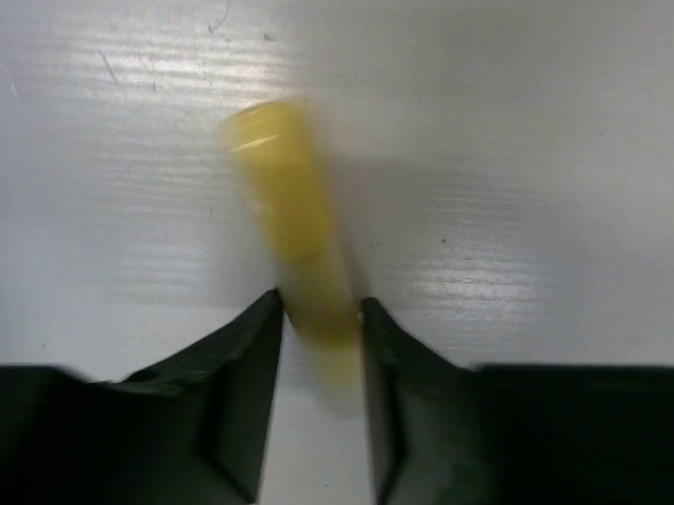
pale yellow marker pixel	[284, 189]
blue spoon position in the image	Can't see any blue spoon.
